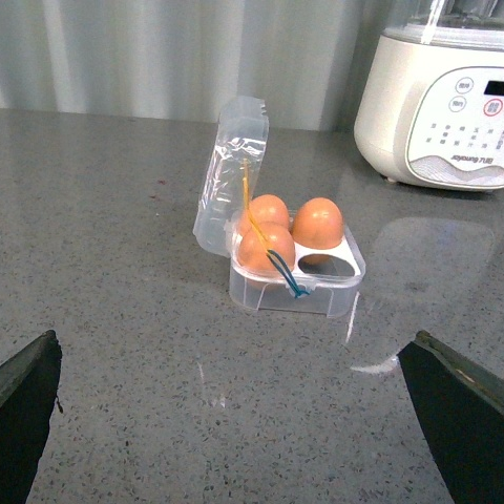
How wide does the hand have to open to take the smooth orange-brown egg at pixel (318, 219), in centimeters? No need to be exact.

Around 4 cm, I'd say.

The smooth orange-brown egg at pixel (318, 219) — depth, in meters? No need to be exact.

Maybe 0.33 m.

